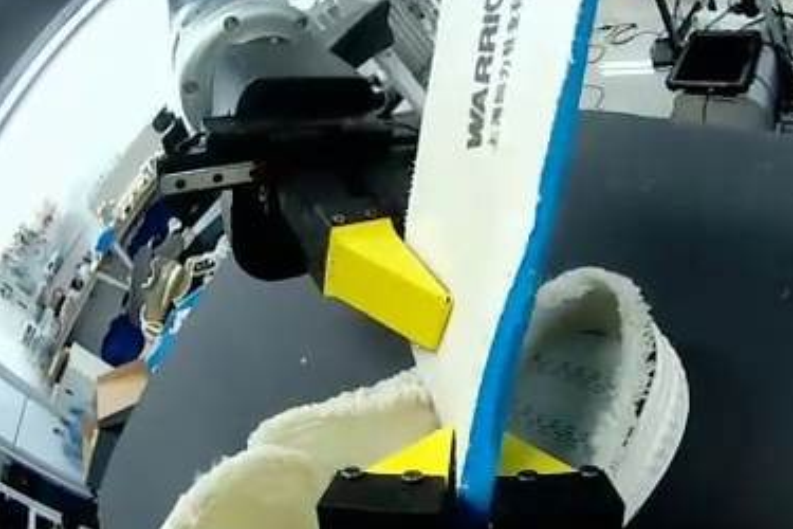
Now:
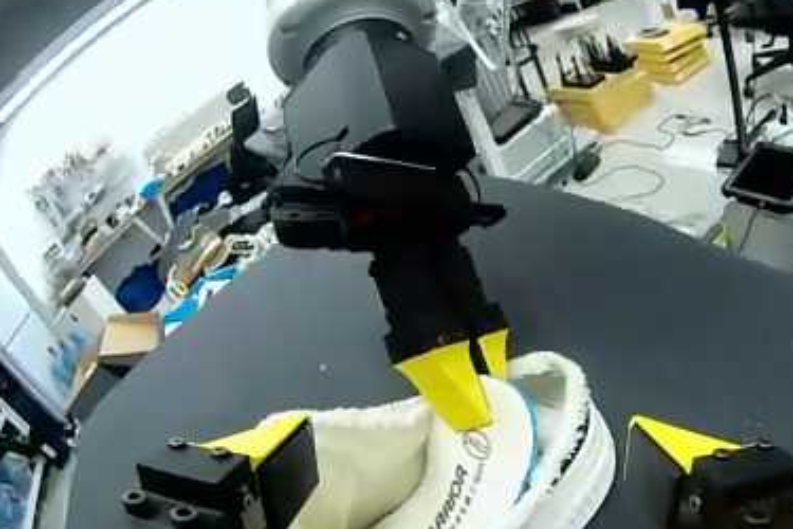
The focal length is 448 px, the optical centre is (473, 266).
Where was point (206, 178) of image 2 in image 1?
[154, 213]
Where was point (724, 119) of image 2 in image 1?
[650, 21]
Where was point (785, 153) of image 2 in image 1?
[722, 37]
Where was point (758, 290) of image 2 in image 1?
[748, 155]
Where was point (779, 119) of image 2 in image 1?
[707, 7]
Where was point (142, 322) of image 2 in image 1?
[131, 373]
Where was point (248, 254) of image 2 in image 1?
[210, 272]
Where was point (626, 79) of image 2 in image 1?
hidden
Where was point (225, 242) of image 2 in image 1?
[185, 267]
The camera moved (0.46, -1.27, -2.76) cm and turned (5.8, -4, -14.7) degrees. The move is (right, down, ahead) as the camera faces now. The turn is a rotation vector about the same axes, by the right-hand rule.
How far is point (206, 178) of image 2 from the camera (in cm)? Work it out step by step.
In image 1: (154, 213)
Lens distortion: too large to triangulate
Estimated depth ≈ 349.8 cm
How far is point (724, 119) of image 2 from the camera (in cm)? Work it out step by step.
In image 1: (650, 21)
Lens distortion: too large to triangulate
Estimated depth ≈ 181.1 cm
